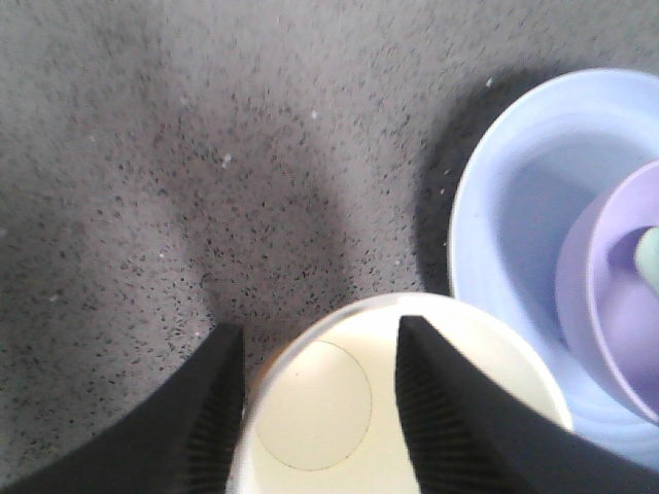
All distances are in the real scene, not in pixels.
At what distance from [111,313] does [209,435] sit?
17.5cm

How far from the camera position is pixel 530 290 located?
271mm

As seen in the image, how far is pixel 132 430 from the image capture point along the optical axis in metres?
0.074

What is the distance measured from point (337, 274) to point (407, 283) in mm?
38

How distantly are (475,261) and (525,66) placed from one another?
130mm

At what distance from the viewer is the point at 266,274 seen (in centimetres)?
25.7

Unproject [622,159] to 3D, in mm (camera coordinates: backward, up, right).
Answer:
(-294, 38, 176)

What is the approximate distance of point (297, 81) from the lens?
0.909 ft

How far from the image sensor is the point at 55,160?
247 mm

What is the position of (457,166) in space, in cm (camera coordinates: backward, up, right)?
(-28.4, 3.3, 7.8)

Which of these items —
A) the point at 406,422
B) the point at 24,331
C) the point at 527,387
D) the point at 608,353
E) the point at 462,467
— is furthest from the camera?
the point at 24,331

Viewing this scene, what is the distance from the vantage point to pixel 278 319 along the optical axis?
0.836ft

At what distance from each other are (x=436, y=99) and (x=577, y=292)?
0.129 m

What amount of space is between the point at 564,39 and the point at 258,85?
191 mm

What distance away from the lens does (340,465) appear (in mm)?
234

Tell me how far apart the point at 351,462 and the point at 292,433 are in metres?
0.029

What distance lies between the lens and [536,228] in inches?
10.95

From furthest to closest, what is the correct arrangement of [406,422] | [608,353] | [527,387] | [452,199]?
1. [452,199]
2. [608,353]
3. [527,387]
4. [406,422]

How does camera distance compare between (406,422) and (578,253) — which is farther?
(578,253)

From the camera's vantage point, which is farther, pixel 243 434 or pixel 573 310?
pixel 573 310

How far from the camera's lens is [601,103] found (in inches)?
11.34

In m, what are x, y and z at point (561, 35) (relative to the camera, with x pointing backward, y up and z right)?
(-0.313, 0.116, 0.150)
